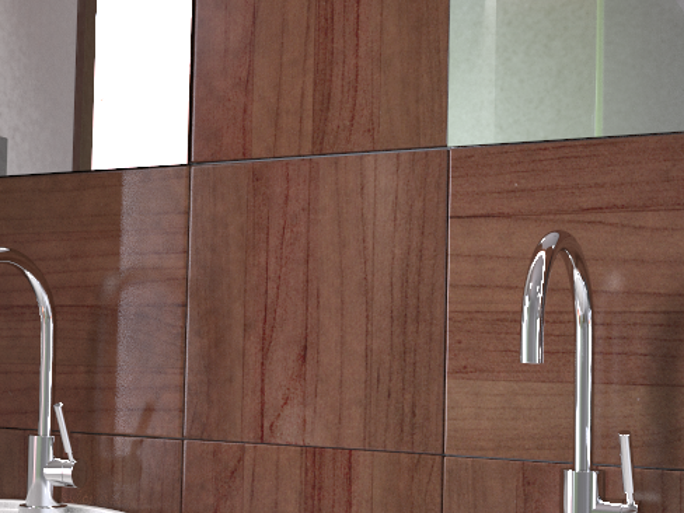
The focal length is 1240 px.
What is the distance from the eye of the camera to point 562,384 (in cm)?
124

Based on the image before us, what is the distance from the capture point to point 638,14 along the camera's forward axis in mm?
1232

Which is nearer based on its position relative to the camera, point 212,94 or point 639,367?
point 639,367

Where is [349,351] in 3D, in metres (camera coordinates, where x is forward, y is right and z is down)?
(1.34, 0.01, 0.10)

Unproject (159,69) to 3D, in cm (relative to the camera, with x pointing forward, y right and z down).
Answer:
(146, -22, -22)

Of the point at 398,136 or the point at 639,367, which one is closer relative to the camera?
the point at 639,367

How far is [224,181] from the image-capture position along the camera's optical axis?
4.66ft

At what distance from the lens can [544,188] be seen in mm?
1260

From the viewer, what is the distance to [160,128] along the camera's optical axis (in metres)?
1.46

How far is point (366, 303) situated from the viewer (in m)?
1.33

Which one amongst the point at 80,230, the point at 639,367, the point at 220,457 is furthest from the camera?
the point at 80,230

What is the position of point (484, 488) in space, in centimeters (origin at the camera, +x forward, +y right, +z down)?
(126, 14, 23)

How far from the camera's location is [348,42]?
1.37 meters

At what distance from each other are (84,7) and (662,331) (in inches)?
31.2

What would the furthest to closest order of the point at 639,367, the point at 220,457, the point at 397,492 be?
the point at 220,457 > the point at 397,492 > the point at 639,367

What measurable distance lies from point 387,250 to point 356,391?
0.15m

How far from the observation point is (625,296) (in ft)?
3.99

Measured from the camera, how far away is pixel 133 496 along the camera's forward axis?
1.43 m

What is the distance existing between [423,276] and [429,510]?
24cm

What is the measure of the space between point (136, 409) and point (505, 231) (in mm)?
485

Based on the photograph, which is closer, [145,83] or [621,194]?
[621,194]

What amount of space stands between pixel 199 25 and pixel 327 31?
0.17 metres

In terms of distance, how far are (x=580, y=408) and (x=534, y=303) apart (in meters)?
0.19
